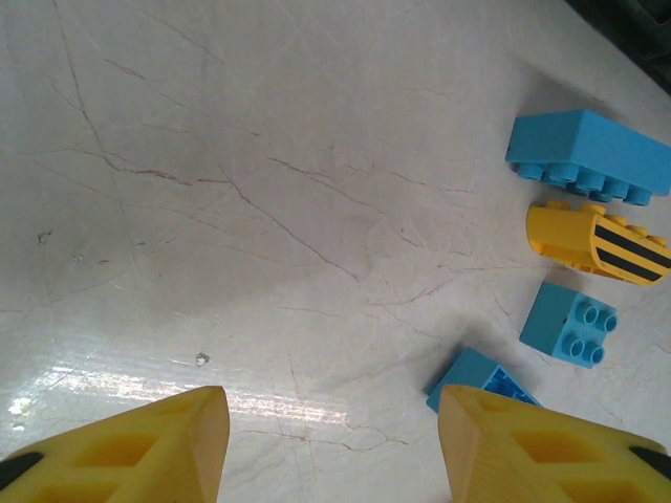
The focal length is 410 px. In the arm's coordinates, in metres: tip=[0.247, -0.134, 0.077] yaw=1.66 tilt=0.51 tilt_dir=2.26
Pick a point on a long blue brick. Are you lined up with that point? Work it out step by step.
Long blue brick: at (586, 152)
Going straight down, the gripper lands at: (260, 325)
Gap right in the picture: about 0.113 m
Gap up in the picture: about 0.060 m
Picture right, in the arm's axes = (cos(yaw), sin(yaw)) = (cos(1.66), sin(1.66)) = (-0.089, 0.996)
Picture up, in the arm's axes = (-sin(yaw), cos(yaw)) = (-0.996, -0.089)
Move = gap right * picture right + gap up * picture up = 0.113 * (-0.089, 0.996) + 0.060 * (-0.996, -0.089) = (-0.070, 0.107) m
Target = tip + move = (0.247, -0.134) + (-0.070, 0.107) = (0.177, -0.027) m
Distance to move = sqrt((-0.070)^2 + 0.107^2) = 0.128 m
Lined up (within 0.02 m)? 0.128 >= 0.02, so no
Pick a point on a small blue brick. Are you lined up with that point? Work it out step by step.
Small blue brick: at (568, 322)
Going straight down, the gripper lands at: (260, 325)
Gap right in the picture: about 0.132 m
Gap up in the picture: about -0.012 m
Picture right, in the arm's axes = (cos(yaw), sin(yaw)) = (cos(1.66), sin(1.66)) = (-0.089, 0.996)
Picture up, in the arm's axes = (-sin(yaw), cos(yaw)) = (-0.996, -0.089)
Move = gap right * picture right + gap up * picture up = 0.132 * (-0.089, 0.996) + (-0.012) * (-0.996, -0.089) = (0.000, 0.133) m
Target = tip + move = (0.247, -0.134) + (0.000, 0.133) = (0.247, -0.001) m
Distance to move = sqrt(0.000^2 + 0.133^2) = 0.133 m
Lined up (within 0.02 m)? 0.133 >= 0.02, so no
